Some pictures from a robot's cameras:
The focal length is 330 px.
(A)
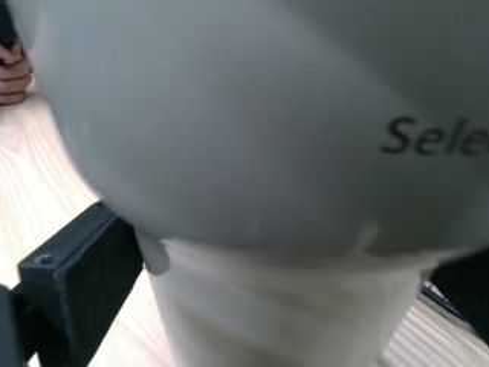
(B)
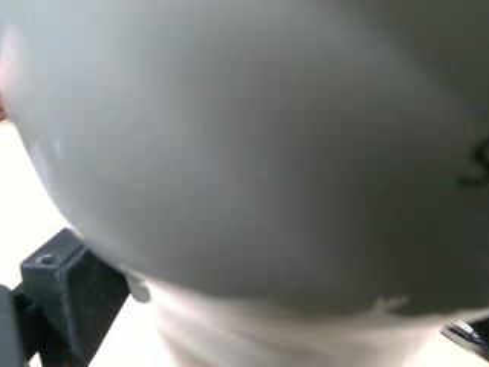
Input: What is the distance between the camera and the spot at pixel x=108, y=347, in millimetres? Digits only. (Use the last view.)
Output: 174
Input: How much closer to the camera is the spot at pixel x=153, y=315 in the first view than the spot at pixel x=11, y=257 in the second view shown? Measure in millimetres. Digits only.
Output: 33
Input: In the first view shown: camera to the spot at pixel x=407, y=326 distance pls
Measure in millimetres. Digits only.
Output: 186
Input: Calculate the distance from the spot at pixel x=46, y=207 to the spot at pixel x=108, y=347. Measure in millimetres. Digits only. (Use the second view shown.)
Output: 143
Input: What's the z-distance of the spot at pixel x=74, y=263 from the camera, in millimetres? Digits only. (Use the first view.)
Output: 63
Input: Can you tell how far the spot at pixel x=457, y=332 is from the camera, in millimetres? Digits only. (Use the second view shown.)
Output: 183
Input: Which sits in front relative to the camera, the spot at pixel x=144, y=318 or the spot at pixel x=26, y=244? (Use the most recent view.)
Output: spot at pixel x=144, y=318
